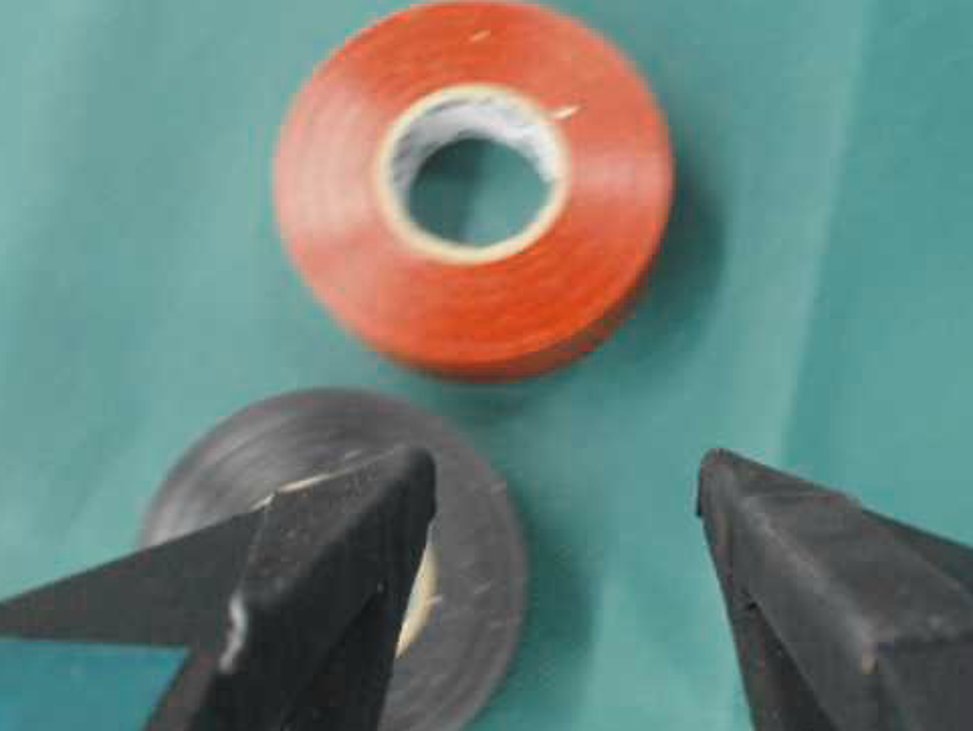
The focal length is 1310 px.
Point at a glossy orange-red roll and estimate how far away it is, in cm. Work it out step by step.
Position in the image: (503, 71)
Opposite edges: (300, 97), (648, 271)
Size in the image = sqrt((648 - 300)^2 + (271 - 97)^2) = 389 px
Actual size ≈ 7.4 cm
Depth = focal length * actual size / size in the image = 1310 * 7.4 / 389 = 24.9 cm
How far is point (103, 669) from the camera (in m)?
0.08
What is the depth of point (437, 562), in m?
0.23
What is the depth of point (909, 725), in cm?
8.5
